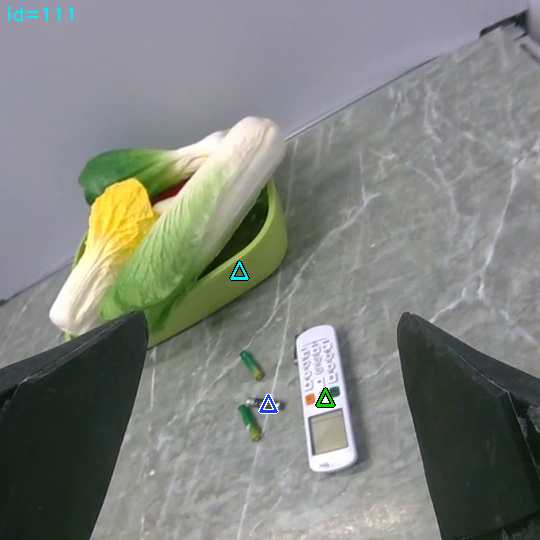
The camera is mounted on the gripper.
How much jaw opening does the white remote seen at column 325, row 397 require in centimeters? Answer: 4.4 cm
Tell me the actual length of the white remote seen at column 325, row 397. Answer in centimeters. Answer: 14.5 cm
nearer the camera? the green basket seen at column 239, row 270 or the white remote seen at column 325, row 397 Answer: the white remote
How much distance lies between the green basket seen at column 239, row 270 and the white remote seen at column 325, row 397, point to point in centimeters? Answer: 18.4 cm
